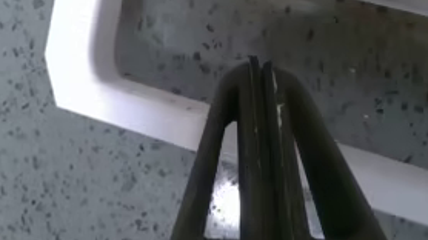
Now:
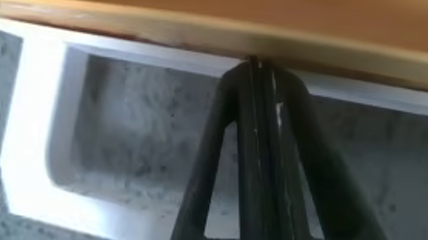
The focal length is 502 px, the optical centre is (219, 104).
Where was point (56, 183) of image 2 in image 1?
moved
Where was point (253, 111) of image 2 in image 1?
on the gripper
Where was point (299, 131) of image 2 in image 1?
on the gripper
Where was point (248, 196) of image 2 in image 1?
on the gripper
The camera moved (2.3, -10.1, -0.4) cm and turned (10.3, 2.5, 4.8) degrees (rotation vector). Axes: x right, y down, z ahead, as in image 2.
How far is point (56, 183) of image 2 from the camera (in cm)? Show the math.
Match in image 1: it moved, so can't triangulate
Estimated depth ≈ 15.1 cm
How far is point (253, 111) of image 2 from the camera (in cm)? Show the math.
Match in image 1: it moves with the camera, so can't triangulate
Estimated depth ≈ 10.3 cm
